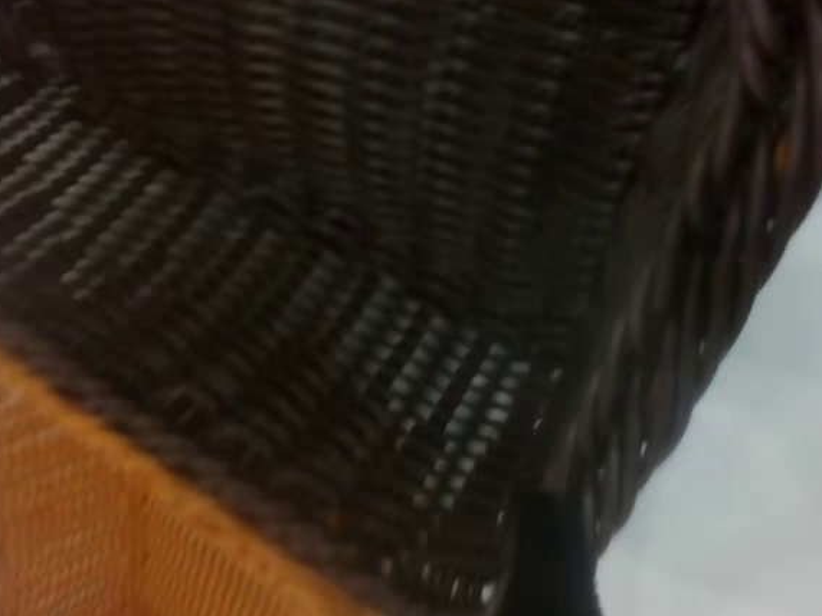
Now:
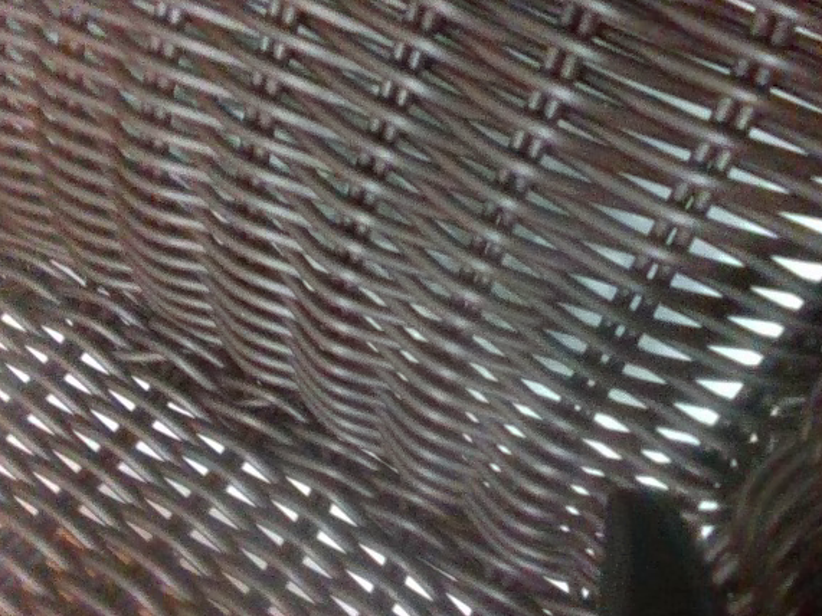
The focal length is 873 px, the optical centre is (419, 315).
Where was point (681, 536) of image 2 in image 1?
on the gripper
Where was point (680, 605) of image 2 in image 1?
on the gripper
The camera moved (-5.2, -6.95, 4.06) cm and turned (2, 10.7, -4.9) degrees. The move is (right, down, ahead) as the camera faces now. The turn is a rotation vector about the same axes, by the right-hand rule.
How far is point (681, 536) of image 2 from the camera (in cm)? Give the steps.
In image 1: it moves with the camera, so can't triangulate
Depth ≈ 10.8 cm
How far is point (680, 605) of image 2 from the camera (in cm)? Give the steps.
In image 1: it moves with the camera, so can't triangulate
Depth ≈ 9.3 cm
